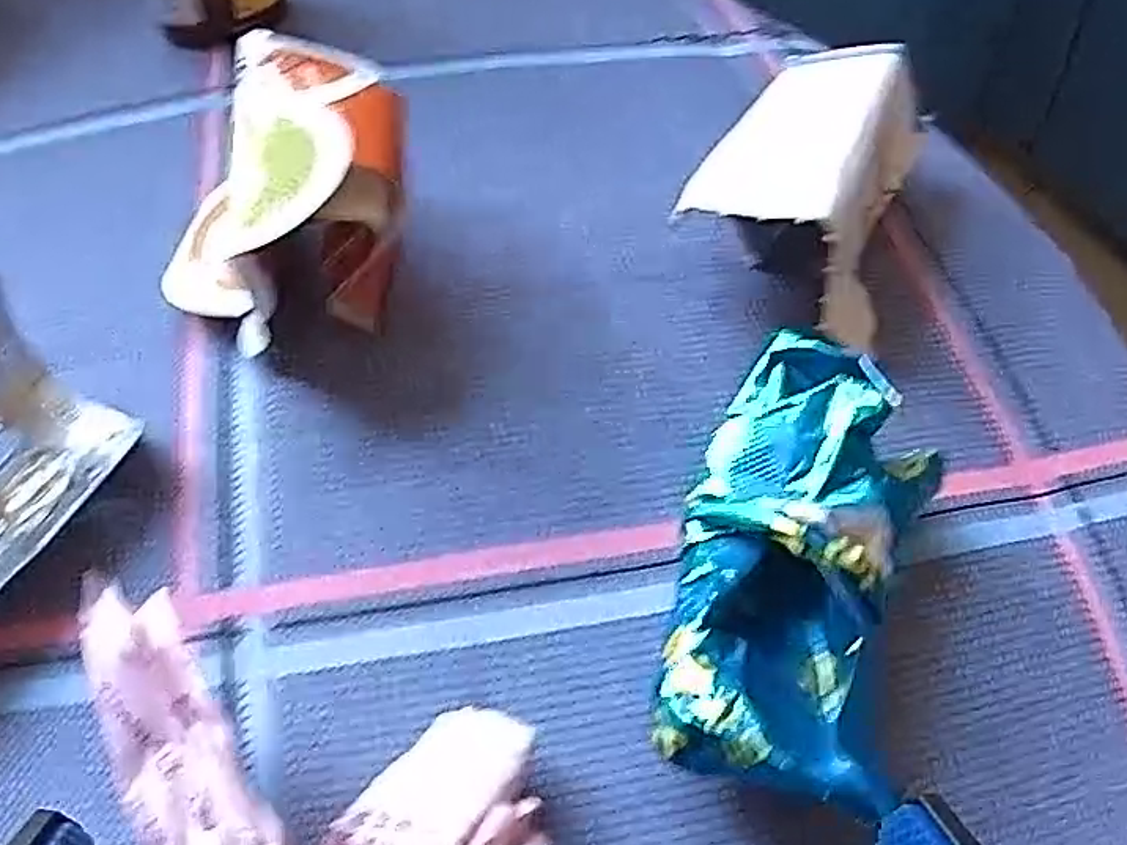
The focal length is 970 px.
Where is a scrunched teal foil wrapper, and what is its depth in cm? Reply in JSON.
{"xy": [795, 521], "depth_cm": 13.1}
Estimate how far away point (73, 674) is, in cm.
15.1
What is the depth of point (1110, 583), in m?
0.16
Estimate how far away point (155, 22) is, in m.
0.28
